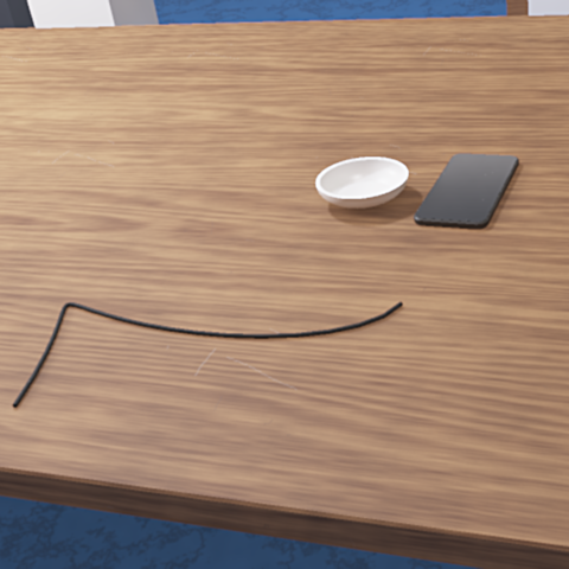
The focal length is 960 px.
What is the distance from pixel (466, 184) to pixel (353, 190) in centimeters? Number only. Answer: 11.7
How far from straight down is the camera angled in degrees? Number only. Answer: 60
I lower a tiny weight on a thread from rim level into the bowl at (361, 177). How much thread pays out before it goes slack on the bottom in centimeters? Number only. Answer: 1.9
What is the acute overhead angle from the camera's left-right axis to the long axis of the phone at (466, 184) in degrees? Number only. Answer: 66
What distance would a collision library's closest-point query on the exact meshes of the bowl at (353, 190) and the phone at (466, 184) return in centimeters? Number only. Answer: 2.4
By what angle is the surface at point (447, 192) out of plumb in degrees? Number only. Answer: 90
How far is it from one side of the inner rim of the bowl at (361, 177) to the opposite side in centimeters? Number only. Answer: 8.8
